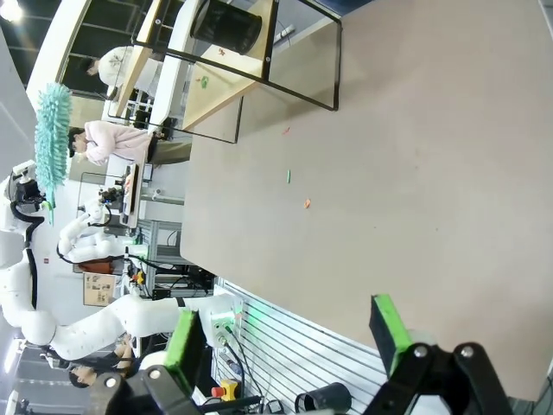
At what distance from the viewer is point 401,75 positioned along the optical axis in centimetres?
41.7

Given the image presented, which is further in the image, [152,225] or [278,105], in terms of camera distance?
[152,225]

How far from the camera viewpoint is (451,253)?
336 mm

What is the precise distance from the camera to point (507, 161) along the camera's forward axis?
0.925 ft

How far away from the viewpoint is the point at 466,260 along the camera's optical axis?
0.319 m

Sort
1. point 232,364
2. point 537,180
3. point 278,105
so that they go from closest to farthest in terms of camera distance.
point 537,180
point 278,105
point 232,364

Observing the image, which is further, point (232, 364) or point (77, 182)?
point (77, 182)

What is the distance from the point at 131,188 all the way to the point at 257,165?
183.0 centimetres

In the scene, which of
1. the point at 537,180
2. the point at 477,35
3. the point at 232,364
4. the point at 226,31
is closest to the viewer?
the point at 537,180

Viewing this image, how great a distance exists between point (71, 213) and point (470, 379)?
6207 millimetres

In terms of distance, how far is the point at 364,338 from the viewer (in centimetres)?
43.1

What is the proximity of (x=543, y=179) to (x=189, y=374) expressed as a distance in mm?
362

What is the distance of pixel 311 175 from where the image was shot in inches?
22.61

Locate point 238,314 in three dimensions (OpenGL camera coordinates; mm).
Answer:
(-128, -336, -1002)

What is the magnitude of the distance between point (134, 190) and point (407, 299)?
7.415 feet

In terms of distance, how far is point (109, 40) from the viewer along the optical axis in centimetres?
455.4

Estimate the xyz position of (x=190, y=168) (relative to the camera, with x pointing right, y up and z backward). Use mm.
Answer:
(-339, 179, -1180)

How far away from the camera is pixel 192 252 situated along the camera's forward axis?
41.95 inches

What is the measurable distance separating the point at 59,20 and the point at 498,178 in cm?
648.9

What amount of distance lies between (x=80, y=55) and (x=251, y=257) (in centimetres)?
581.5

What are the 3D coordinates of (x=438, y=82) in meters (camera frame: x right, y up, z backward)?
(0.222, 0.180, -0.362)

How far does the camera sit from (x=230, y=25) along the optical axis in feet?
1.458
